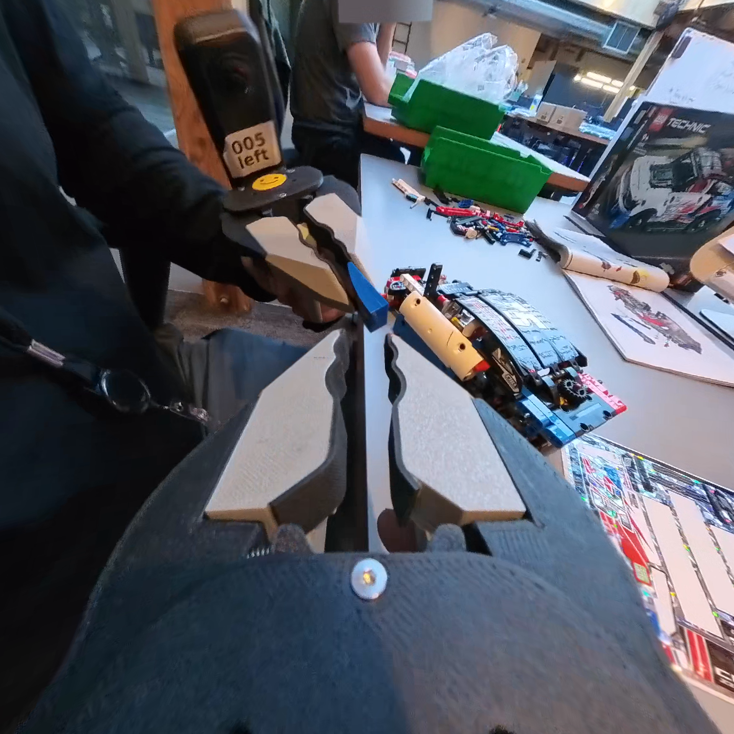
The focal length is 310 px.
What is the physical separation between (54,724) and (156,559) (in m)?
0.020

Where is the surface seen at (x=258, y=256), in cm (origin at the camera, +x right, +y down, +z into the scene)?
(-6.3, -6.4, 17.9)

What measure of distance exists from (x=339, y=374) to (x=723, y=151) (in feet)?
2.993

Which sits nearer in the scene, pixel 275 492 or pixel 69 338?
pixel 275 492

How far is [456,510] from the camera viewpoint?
64 millimetres

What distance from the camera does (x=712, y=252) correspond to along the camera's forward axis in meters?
0.509

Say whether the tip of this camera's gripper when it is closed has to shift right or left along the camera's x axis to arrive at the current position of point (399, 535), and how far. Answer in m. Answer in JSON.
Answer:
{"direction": "right", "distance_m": 0.020}

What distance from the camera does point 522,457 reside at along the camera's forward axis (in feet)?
0.249

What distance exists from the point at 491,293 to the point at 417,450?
9.46 inches

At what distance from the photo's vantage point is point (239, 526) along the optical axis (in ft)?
0.200

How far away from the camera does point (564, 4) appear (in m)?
4.742

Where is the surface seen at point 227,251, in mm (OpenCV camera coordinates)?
(-138, -115, 306)

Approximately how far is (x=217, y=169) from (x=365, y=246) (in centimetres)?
107.8

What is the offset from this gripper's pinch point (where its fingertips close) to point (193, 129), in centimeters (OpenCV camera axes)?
(-50.5, -67.8, 74.4)

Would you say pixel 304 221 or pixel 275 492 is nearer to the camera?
pixel 275 492

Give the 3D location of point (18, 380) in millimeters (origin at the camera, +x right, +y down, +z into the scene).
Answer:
(-172, 6, 152)

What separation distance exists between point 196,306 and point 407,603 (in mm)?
1484

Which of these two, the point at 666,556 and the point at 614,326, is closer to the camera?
the point at 666,556

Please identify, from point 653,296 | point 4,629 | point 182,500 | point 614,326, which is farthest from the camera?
point 653,296

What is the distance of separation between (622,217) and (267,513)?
1.043 metres

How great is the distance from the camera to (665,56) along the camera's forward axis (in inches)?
190.39

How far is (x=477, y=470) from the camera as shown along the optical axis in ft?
0.239

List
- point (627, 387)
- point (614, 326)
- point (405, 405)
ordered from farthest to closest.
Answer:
point (614, 326), point (627, 387), point (405, 405)

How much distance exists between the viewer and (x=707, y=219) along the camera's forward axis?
0.579m

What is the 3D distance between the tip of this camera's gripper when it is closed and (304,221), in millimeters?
124

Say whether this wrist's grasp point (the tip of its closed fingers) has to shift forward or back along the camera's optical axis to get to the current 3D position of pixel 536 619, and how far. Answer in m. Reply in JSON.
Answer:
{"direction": "back", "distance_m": 0.107}

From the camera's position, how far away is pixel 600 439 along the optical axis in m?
0.275
